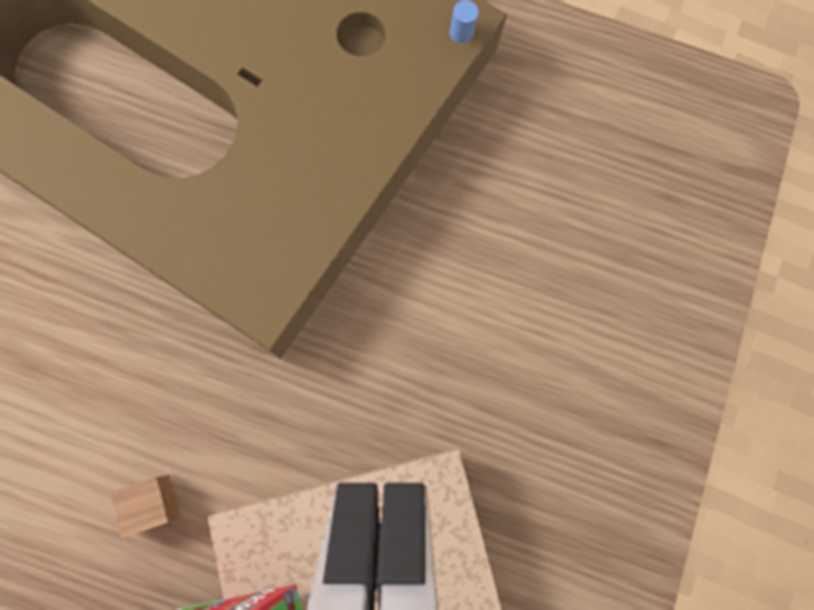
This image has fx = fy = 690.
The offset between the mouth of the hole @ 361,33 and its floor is 1.0 cm.
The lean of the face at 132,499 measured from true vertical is 90 deg.
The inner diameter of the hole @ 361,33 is 2.1 cm.
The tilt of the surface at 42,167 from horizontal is 0 deg.
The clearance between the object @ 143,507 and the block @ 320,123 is 6.4 cm.
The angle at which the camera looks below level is 78 deg.
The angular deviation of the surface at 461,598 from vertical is 90 deg.
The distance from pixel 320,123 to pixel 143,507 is 16.7 cm.
